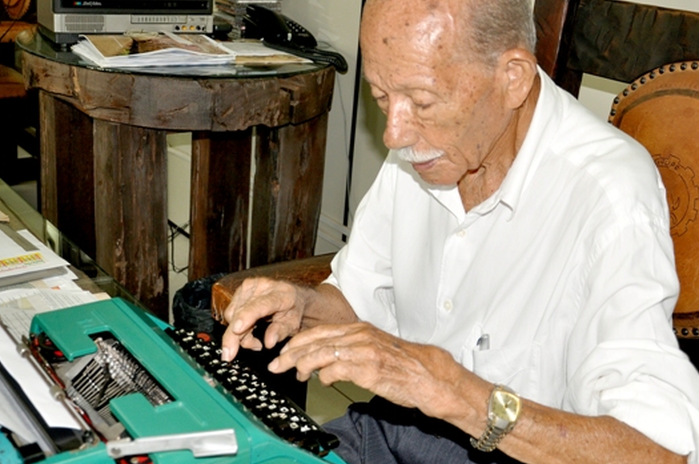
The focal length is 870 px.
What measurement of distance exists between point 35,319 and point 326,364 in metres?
0.40

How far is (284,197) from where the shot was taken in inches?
105

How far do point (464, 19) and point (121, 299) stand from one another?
1.99 feet

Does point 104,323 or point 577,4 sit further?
point 577,4

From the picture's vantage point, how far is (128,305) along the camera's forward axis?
3.93 feet

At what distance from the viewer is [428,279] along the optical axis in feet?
4.92

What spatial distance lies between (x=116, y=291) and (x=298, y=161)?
1.29 metres

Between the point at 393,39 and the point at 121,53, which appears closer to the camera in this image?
the point at 393,39

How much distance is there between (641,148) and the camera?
50.0 inches

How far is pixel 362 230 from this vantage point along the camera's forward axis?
158 cm

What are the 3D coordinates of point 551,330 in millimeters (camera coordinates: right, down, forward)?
(290, 141, 1271)

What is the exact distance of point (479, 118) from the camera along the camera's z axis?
1218 millimetres

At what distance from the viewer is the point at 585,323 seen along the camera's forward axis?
118cm

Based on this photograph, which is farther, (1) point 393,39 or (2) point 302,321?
(2) point 302,321

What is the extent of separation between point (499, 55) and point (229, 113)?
1.25 meters

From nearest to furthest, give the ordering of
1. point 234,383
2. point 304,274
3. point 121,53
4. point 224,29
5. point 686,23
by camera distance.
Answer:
point 234,383 < point 686,23 < point 304,274 < point 121,53 < point 224,29

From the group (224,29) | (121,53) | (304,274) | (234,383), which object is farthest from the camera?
(224,29)

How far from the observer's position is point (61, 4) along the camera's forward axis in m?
2.43

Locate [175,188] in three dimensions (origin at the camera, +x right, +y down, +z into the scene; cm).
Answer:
(-81, -20, 400)

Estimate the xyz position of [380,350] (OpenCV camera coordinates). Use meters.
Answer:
(0.04, 0.14, 1.06)

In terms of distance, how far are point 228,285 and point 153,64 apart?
1044mm

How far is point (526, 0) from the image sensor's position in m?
1.19

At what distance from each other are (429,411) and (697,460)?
31 cm
